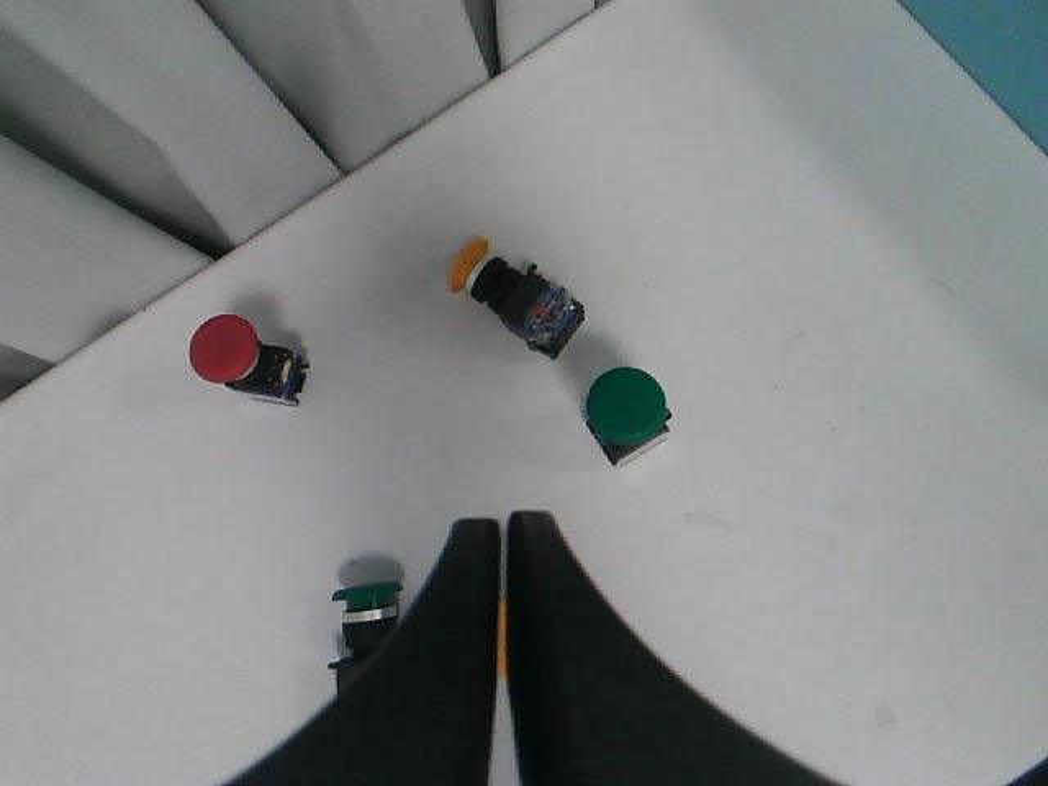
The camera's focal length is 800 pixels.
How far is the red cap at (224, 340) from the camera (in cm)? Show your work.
Real size ≈ 3.6 cm
Opposite edges: (224, 315), (224, 382)
Size in pixels = 382 - 315 = 67 px
Depth = focal length * real size / size in pixels = 800 * 3.6 / 67 = 43.0 cm
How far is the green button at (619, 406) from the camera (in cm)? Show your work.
Real size ≈ 3.8 cm
Opposite edges: (587, 406), (665, 406)
Size in pixels = 665 - 587 = 78 px
Depth = focal length * real size / size in pixels = 800 * 3.8 / 78 = 39.0 cm
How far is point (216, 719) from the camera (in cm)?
45.7
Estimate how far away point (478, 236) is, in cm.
50.8
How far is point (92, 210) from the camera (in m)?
0.43
